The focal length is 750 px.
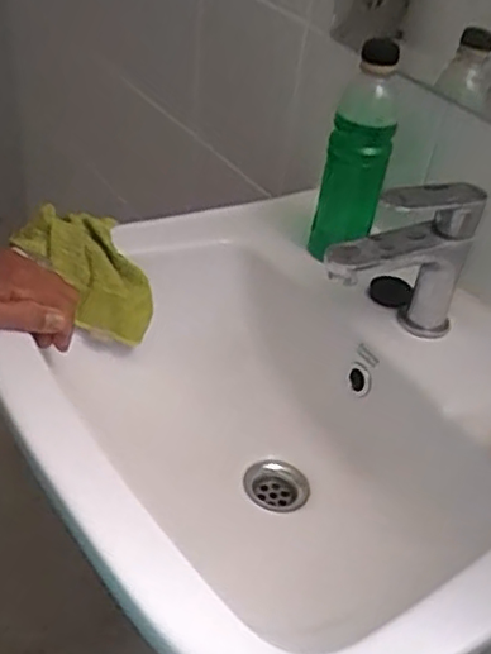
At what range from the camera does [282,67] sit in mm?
830

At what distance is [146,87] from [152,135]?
2.72 inches

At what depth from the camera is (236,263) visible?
0.73 metres

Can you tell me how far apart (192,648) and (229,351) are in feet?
1.16

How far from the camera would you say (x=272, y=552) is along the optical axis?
66.1cm

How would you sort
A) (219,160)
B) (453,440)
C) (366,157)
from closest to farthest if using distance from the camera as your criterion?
1. (453,440)
2. (366,157)
3. (219,160)

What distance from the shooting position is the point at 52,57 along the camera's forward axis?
1298mm

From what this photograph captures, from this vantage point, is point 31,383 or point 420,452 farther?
point 420,452

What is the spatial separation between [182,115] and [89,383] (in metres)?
0.49

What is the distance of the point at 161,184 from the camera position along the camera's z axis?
1.18 metres

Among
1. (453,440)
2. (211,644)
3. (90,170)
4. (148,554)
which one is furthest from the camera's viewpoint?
(90,170)

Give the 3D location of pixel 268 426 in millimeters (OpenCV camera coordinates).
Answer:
(22, 94, 697)

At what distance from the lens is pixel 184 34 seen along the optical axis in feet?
3.26

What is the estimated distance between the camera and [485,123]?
63.9cm

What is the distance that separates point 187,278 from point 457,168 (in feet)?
0.87

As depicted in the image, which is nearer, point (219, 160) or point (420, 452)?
point (420, 452)

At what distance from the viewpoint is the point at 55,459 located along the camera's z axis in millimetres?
474

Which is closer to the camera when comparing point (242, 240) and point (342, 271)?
point (342, 271)

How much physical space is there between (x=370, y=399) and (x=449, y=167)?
225mm

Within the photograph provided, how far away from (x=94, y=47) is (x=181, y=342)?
2.154 ft

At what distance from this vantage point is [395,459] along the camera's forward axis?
64.4 centimetres

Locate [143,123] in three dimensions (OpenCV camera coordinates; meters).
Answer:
(-0.150, -0.296, 1.140)

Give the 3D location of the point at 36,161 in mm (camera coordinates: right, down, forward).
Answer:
(-402, -314, 1479)
